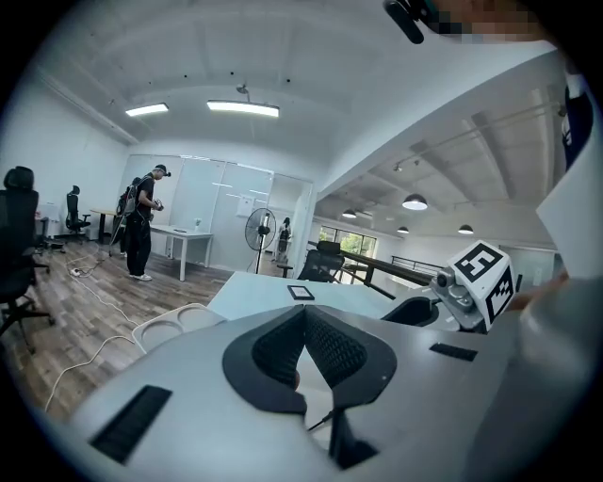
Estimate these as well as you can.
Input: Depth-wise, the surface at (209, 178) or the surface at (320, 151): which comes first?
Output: It's the surface at (209, 178).
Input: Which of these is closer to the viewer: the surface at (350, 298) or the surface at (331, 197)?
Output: The nearer one is the surface at (350, 298).
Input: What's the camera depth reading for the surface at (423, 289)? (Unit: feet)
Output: Estimated at 0.6 ft.
